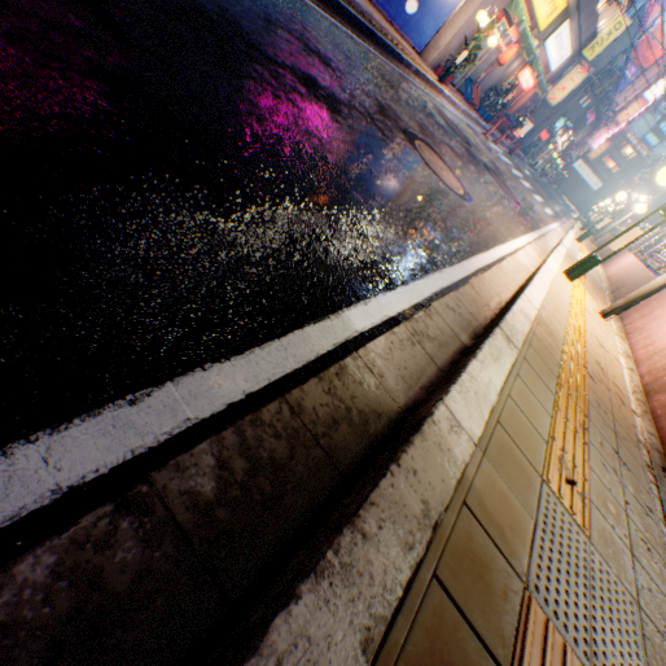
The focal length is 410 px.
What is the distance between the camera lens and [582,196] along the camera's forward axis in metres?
76.0

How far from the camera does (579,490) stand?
216cm

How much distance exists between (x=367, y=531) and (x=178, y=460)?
0.52 m

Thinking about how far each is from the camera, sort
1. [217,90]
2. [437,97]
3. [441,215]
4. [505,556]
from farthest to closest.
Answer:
[437,97] > [441,215] > [217,90] > [505,556]

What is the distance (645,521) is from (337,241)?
2.58m

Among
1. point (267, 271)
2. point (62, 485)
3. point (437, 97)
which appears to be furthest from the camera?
point (437, 97)

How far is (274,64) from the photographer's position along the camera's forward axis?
12.0ft

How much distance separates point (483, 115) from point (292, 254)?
23365mm

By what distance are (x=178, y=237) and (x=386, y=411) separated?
3.56 feet

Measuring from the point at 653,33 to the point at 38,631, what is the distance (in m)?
68.3

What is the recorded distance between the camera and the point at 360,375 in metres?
1.81

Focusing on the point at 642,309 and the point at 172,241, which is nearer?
the point at 172,241

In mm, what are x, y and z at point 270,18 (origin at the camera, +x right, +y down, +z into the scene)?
(-675, -3363, 4503)

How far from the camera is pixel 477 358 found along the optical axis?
7.45 feet

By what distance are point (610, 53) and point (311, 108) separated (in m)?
43.0

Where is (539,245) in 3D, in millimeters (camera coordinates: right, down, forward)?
(4430, -1865, 9000)

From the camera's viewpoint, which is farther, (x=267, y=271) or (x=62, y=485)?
(x=267, y=271)

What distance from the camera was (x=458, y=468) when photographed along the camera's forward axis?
59.7 inches

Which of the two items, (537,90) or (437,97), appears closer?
(437,97)

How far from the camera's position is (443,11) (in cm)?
1447

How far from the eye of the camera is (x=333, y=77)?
195 inches

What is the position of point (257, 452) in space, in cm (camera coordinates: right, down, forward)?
(-22, 36, 122)

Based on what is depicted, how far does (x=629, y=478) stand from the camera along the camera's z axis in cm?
288
